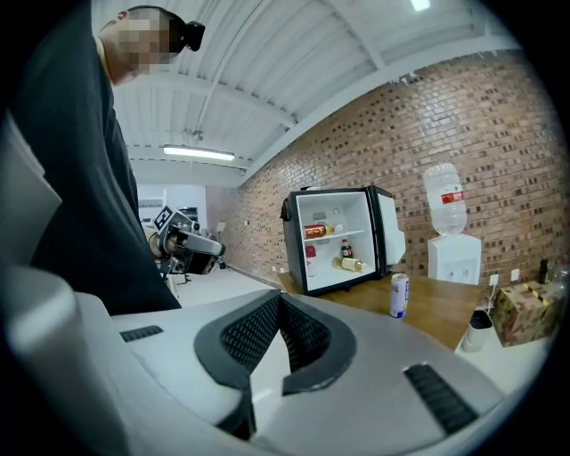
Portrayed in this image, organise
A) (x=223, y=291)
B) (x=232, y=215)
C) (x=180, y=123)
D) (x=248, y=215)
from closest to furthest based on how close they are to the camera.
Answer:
1. (x=180, y=123)
2. (x=223, y=291)
3. (x=248, y=215)
4. (x=232, y=215)

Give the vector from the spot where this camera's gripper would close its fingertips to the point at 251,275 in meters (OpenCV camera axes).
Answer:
(-0.831, 1.259, 3.228)

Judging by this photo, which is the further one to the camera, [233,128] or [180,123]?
[233,128]

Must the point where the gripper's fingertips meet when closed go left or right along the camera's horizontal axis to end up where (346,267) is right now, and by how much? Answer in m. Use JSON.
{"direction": "right", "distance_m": 0.351}

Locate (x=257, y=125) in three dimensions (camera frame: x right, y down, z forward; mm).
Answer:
(-453, -1753, 2015)

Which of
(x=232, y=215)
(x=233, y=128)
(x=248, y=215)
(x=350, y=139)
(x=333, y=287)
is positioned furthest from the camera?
(x=232, y=215)

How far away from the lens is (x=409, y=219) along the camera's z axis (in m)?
0.959

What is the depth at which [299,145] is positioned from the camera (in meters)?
1.881

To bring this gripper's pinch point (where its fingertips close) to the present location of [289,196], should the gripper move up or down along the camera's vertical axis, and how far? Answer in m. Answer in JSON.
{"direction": "up", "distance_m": 0.188}

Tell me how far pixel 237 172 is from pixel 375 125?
318.0 cm

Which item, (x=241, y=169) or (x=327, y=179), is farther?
(x=241, y=169)

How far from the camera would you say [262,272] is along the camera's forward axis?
290.9 cm

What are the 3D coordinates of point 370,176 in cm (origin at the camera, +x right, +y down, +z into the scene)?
(88.4, -49.9, 120.1)

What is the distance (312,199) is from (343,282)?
0.429 metres

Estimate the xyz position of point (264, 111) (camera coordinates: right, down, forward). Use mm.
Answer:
(-281, -1620, 1574)

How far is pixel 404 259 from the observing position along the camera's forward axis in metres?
0.996

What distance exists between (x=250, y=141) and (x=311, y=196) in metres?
2.522

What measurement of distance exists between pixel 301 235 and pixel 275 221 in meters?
1.872

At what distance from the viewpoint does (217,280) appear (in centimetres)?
331.1

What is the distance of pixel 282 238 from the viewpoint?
7.566ft

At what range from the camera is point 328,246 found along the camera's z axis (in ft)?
2.676

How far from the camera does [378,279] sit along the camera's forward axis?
0.597 m

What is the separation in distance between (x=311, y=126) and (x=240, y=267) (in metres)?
3.873

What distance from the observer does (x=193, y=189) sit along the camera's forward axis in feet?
13.916

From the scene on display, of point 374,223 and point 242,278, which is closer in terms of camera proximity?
point 374,223

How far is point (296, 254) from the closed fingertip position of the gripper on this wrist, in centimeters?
53.3

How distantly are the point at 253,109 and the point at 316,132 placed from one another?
3.115ft
